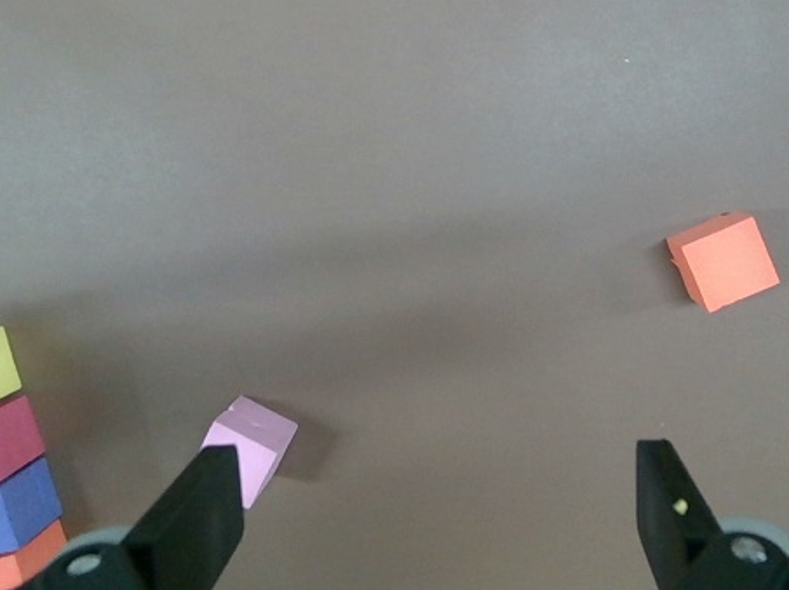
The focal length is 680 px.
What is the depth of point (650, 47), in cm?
58.0
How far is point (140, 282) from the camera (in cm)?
62.8
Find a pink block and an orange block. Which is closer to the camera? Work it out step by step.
Pink block: at (258, 430), depth ~ 59.2 cm
Orange block: at (721, 260), depth ~ 53.5 cm
Compare the depths: 53.5 < 59.2
Answer: orange block
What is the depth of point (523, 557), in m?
0.633
